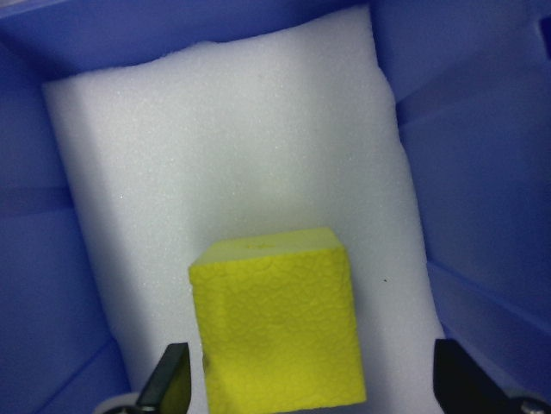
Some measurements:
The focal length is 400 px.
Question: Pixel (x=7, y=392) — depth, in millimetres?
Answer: 137 millimetres

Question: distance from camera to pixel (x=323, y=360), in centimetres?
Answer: 14.6 centimetres

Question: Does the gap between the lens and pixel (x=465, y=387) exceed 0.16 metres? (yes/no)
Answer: no

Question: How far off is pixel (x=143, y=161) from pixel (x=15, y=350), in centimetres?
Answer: 9.8 centimetres

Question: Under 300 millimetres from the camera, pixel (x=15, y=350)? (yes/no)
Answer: yes

